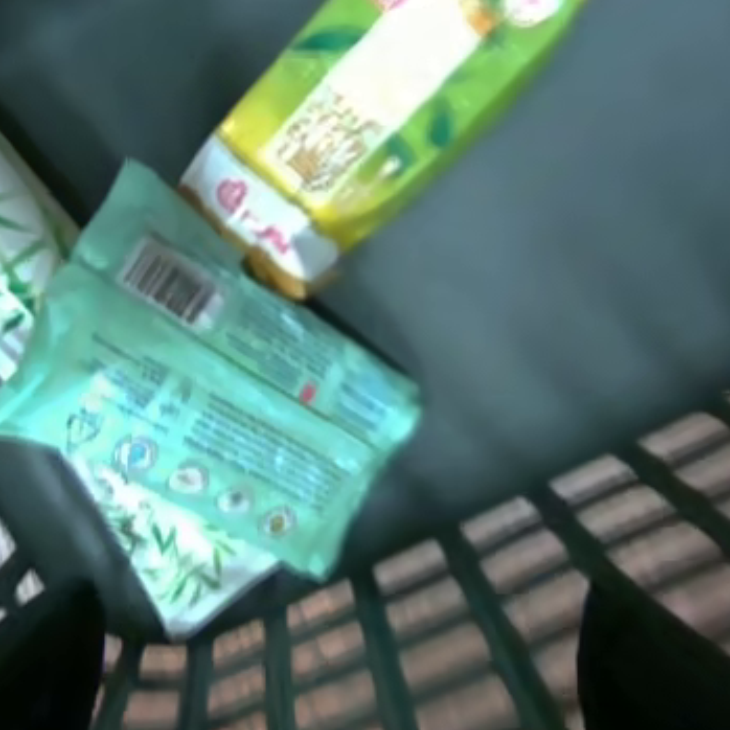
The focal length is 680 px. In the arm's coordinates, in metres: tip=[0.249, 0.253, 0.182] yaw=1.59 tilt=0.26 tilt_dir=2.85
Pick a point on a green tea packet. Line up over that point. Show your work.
Green tea packet: at (187, 381)
Where the gripper would land: (297, 394)
Offset right in the image: about -0.033 m
Offset up in the image: about 0.007 m
Image right, in the arm's axes = (cos(yaw), sin(yaw)) = (cos(1.59), sin(1.59)) = (-0.019, 1.000)
Image up, in the arm's axes = (-sin(yaw), cos(yaw)) = (-1.000, -0.019)
Move = offset right * image right + offset up * image up = -0.033 * (-0.019, 1.000) + 0.007 * (-1.000, -0.019) = (-0.006, -0.033) m
New position = tip + move = (0.249, 0.253) + (-0.006, -0.033) = (0.243, 0.220) m
Length of the move = sqrt((-0.006)^2 + (-0.033)^2) = 0.034 m
Lined up before moving (within 0.02 m)? 0.034 >= 0.02, so no
